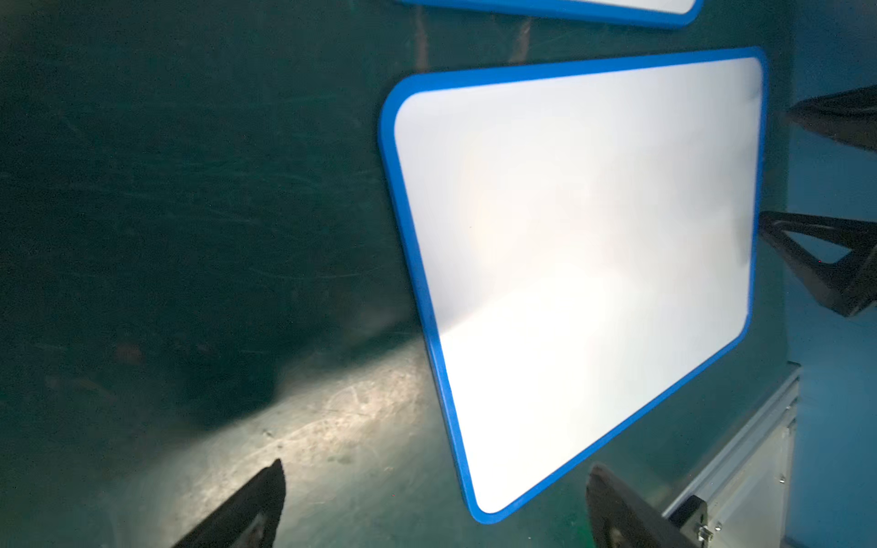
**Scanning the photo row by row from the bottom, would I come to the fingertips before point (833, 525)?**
no

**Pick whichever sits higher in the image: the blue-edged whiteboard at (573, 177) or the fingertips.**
the blue-edged whiteboard at (573, 177)

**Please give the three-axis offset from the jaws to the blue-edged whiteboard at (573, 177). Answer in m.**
right by 0.076; up by 0.064; forward by 0.111

